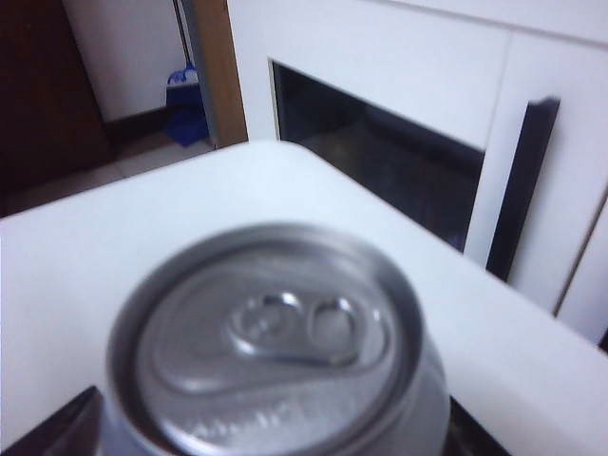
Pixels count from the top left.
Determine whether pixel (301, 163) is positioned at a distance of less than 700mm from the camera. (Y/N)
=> Y.
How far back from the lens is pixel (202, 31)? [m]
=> 1.558m.
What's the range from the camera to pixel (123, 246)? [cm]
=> 27.7cm.
